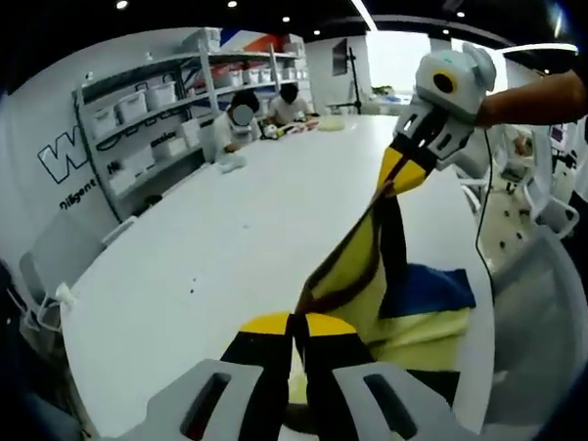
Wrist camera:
Can you tell how far the spot at (464, 202) is from the camera (centimeters)? Round it. -> 46
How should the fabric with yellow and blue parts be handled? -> Grip it gently by an edge and move it slowly, so it doesn't get stretched or bunched up.
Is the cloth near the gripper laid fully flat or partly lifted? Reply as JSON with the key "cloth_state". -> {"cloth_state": "partly lifted"}
Guess how far the shelving at (142, 112) is from the lens. Give it in centimeters. Round it. -> 135
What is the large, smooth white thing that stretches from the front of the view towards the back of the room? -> It is a long white table.
How far from the lifted garment at (362, 259) is the white bench at (209, 249) (centimeters)? Round it. -> 44
between the lifted garment at (362, 259) and the white bench at (209, 249) which is further from camera -> white bench
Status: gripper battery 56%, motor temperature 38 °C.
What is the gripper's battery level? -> 56%
